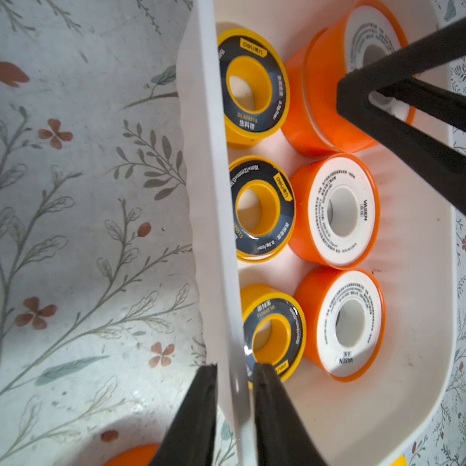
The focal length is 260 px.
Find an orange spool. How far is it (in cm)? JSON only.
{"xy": [339, 298], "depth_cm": 16.1}
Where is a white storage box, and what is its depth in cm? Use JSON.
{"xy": [362, 418], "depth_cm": 15.2}
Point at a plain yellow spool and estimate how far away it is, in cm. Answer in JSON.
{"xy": [249, 57], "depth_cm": 13.2}
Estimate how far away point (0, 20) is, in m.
0.104
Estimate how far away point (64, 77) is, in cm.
11.5
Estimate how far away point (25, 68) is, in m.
0.108
